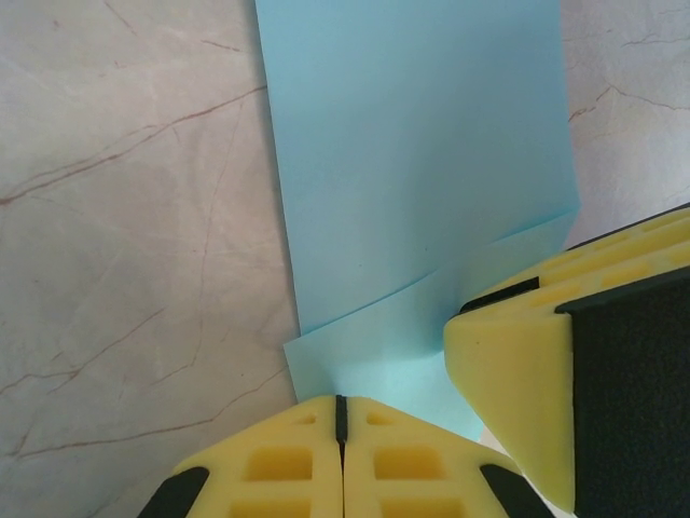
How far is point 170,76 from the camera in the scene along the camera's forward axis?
7.4 cm

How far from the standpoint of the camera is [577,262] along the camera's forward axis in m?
0.098

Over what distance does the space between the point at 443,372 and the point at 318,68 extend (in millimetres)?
80

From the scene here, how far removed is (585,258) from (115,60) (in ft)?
0.340

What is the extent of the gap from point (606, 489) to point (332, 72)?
0.296 ft

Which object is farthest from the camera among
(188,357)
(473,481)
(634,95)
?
(634,95)

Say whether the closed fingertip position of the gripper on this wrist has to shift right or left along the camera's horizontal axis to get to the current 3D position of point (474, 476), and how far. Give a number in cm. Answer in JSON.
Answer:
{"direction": "right", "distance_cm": 1.8}

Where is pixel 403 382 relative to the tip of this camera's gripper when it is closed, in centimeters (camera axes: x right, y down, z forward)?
(1.5, -0.5, 1.3)

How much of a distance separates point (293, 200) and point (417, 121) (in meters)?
0.038

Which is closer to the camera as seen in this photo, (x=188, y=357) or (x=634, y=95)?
(x=188, y=357)

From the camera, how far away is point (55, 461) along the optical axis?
6.9cm

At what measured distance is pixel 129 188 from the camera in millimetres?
72

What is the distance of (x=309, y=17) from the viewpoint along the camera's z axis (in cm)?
8.6

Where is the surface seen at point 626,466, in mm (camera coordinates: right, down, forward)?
(44, 31, 64)

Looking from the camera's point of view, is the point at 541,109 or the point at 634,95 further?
the point at 634,95

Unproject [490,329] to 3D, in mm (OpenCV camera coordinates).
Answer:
(29, 13, 82)

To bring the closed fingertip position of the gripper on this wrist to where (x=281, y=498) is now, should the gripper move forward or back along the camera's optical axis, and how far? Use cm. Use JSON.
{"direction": "back", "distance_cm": 3.6}

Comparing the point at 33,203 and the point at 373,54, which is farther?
the point at 373,54

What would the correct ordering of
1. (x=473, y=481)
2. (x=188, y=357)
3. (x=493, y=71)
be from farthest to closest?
(x=493, y=71) > (x=188, y=357) > (x=473, y=481)

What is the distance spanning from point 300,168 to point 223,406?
5.0 cm

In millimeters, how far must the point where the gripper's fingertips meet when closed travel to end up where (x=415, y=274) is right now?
38

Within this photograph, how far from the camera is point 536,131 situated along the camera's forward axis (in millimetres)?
124

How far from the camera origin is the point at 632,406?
0.203ft

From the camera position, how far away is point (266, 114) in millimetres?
83

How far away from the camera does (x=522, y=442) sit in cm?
7.6

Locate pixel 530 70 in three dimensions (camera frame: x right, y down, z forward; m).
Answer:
(0.055, -0.055, 0.121)
